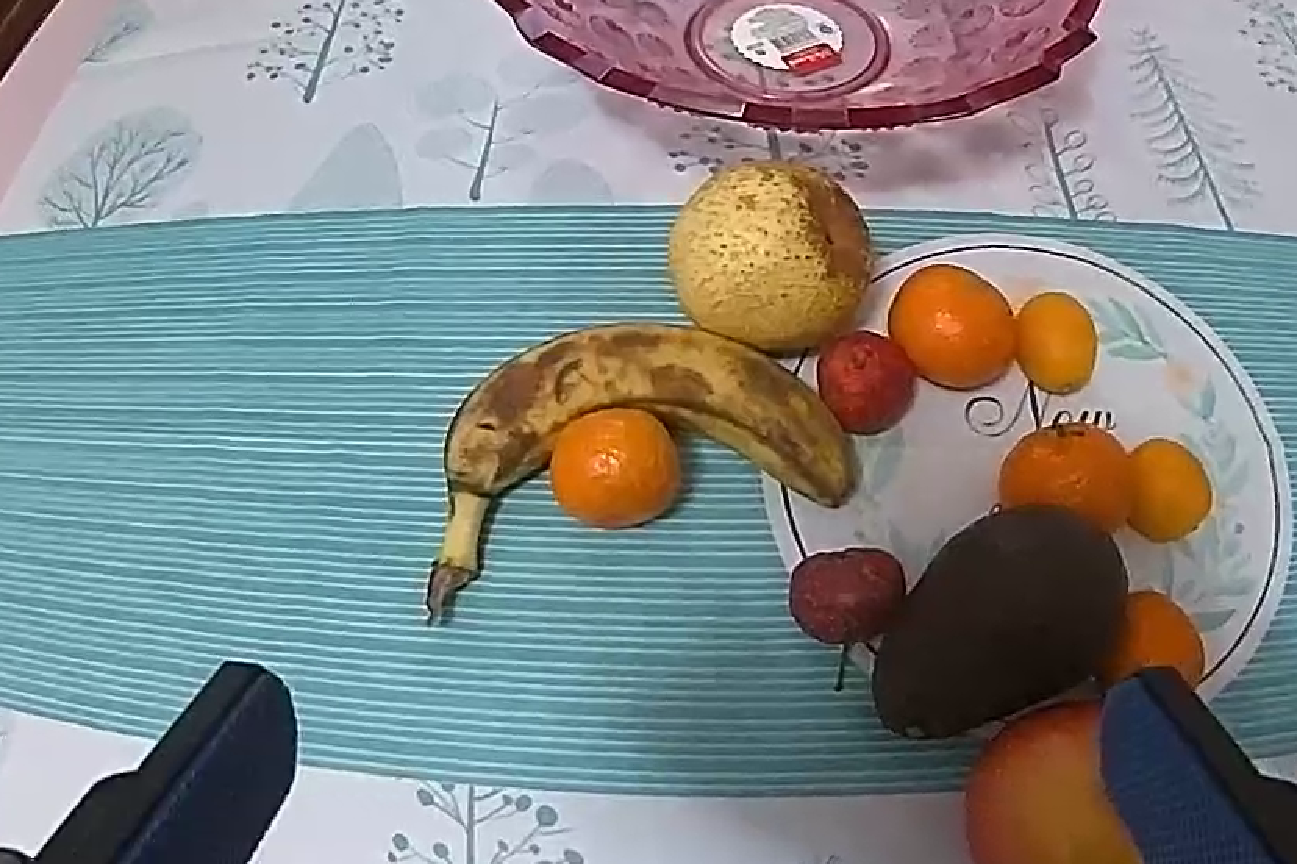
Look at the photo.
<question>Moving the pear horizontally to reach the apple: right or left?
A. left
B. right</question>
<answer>B.</answer>
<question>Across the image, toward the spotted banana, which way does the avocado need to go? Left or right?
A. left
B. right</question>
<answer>A.</answer>
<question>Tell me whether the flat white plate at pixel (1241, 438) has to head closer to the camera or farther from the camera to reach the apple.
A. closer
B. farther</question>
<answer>A.</answer>
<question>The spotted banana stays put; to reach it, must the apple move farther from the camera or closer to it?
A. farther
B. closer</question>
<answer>A.</answer>
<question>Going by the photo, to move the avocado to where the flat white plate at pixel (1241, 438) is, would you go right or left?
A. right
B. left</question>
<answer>A.</answer>
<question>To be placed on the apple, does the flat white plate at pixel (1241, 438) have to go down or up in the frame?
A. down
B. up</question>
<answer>A.</answer>
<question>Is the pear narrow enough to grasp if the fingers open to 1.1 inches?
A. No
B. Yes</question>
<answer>A.</answer>
